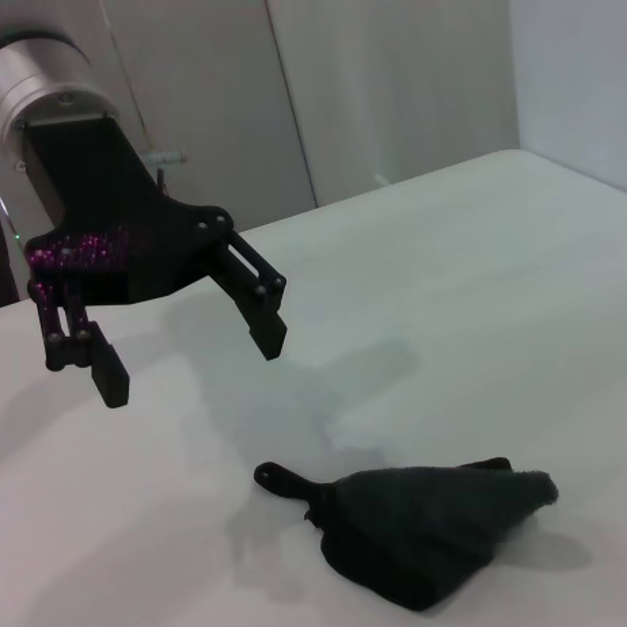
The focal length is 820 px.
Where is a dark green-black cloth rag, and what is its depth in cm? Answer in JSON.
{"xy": [409, 532], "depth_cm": 38.2}
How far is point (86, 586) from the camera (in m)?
0.42
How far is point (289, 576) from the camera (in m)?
0.41
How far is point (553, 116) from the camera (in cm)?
81.0
